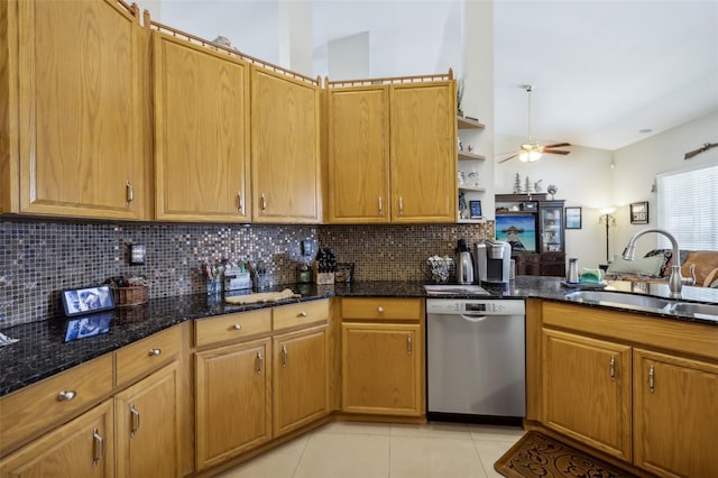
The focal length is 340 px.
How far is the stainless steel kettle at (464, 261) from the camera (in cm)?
268.4
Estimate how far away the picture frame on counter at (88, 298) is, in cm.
171.4
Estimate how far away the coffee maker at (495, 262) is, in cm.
260.7
